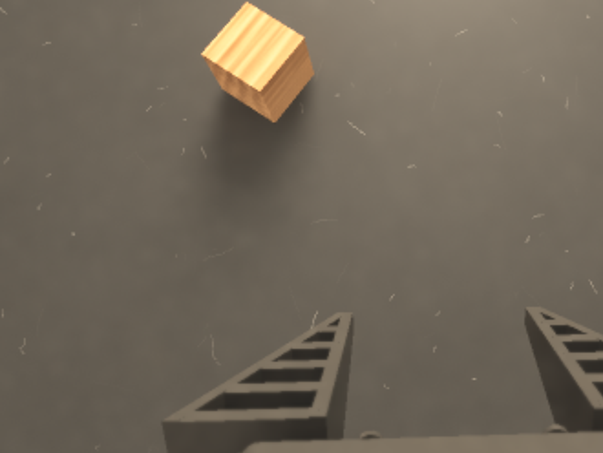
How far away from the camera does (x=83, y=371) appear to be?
28.6 cm

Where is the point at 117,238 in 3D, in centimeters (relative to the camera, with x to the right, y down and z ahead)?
(-8.4, 0.5, 30.0)

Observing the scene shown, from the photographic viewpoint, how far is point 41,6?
34.1cm

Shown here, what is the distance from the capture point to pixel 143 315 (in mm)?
288

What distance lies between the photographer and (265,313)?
0.917 feet

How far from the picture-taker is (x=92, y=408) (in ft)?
0.922

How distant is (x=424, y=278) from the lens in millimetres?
272

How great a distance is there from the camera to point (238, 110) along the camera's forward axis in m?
0.308

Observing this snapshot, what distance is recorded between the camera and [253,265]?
286 millimetres

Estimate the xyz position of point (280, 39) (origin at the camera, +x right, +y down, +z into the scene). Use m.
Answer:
(-0.009, -0.086, 0.277)
